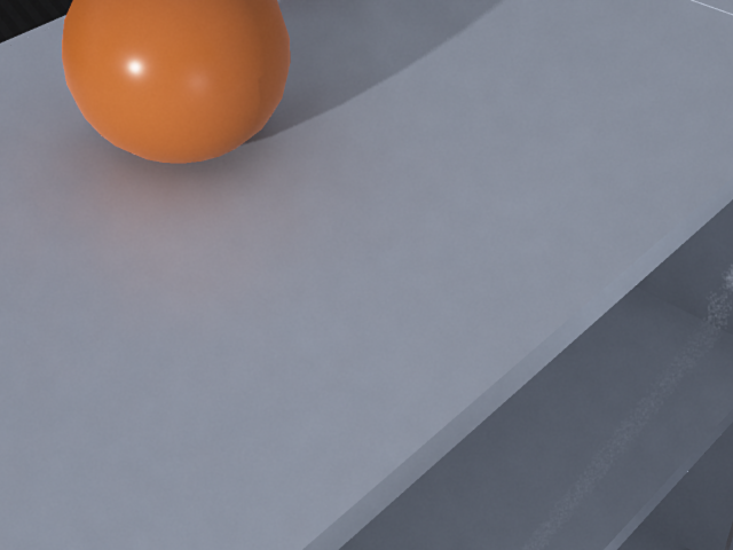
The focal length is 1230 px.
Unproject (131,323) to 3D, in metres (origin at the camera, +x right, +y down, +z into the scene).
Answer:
(-0.067, 0.014, 0.348)

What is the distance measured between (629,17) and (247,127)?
0.604 ft

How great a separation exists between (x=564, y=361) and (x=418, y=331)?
0.229 metres

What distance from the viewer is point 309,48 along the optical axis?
18.53 inches

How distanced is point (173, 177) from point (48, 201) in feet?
0.133

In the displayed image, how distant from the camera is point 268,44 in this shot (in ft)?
1.248

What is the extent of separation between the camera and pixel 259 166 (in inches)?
16.09

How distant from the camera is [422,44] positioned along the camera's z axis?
0.474m

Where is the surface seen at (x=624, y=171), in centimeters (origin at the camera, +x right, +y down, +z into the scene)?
(8.6, -3.5, 40.7)

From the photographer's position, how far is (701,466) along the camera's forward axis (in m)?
0.631

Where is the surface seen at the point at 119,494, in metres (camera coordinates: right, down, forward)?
(-0.060, 0.053, 0.300)

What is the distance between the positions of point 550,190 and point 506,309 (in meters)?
0.062

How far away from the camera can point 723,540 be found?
64.6cm

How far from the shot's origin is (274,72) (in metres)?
0.386

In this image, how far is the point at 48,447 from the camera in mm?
312

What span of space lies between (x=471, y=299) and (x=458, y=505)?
163mm

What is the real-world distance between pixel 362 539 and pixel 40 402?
192mm

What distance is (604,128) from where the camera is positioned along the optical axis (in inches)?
16.81
